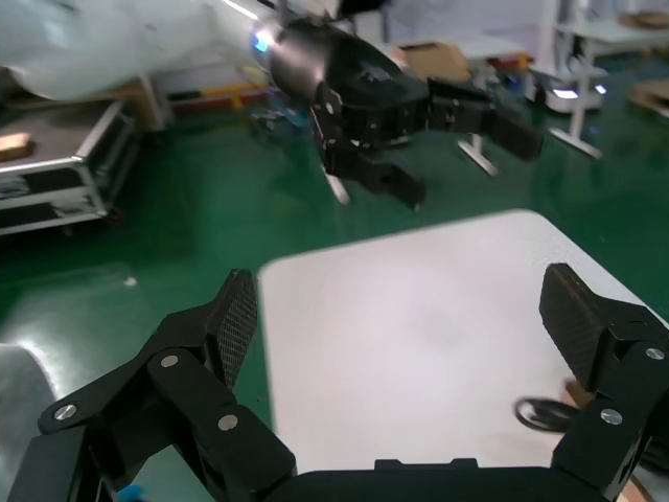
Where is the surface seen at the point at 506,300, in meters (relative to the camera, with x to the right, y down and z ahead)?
(0.290, 0.084, 0.746)

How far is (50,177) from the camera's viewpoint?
7.232 feet

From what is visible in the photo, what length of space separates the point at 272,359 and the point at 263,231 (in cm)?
167.3

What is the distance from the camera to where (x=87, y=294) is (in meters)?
2.03

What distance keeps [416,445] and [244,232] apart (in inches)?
74.42

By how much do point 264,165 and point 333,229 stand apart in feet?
3.08

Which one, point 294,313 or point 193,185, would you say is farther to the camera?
point 193,185

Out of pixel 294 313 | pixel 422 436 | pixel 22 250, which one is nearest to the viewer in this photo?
pixel 422 436

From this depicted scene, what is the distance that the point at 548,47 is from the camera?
327.1 centimetres

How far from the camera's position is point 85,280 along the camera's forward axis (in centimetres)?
211.2

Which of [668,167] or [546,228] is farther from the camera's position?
[668,167]

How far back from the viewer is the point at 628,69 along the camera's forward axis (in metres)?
4.11

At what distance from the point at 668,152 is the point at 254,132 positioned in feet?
9.28

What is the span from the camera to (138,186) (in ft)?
9.41

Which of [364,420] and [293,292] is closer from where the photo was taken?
[364,420]

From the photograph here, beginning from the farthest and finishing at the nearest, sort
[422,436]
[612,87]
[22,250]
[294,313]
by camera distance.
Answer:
[612,87]
[22,250]
[294,313]
[422,436]

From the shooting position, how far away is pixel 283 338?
727 mm

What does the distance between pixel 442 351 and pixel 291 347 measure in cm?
23.1

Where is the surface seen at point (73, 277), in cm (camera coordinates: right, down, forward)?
(-117.4, 12.1, 214.1)

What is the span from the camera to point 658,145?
9.188ft

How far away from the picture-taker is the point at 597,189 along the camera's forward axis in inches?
94.81

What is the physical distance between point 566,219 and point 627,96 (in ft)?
7.05

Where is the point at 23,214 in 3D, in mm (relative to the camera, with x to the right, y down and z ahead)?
(-1467, -170, 2261)
